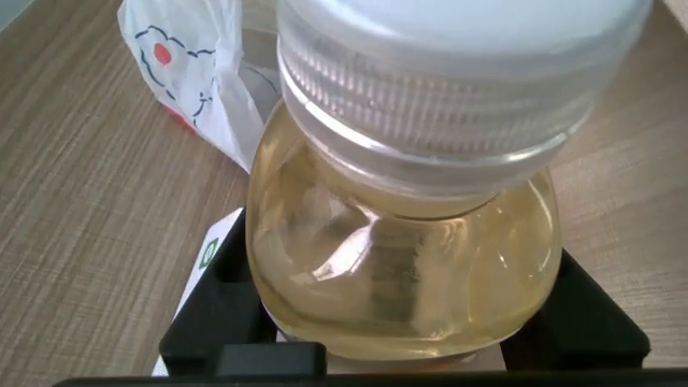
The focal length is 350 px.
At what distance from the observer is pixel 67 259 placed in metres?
0.185

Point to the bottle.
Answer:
(403, 258)

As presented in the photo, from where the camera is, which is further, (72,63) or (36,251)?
(72,63)

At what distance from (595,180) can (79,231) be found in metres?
0.431

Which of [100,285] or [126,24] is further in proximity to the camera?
[126,24]

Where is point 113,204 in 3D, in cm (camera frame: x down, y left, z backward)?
(0.8, 13.6, -20.8)

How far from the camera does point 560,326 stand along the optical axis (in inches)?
2.63

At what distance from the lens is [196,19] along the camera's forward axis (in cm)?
22.3

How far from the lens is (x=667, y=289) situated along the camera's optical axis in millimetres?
288

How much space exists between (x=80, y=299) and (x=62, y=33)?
0.565ft

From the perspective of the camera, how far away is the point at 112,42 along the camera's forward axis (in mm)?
246

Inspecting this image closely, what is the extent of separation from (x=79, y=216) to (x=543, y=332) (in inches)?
8.91

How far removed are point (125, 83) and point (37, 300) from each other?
145mm

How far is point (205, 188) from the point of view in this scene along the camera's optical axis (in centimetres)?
24.5

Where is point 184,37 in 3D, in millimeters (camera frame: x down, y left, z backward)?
(-99, 102, -226)

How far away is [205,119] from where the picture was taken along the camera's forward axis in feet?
0.694

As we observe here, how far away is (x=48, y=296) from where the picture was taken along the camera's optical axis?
17.6cm
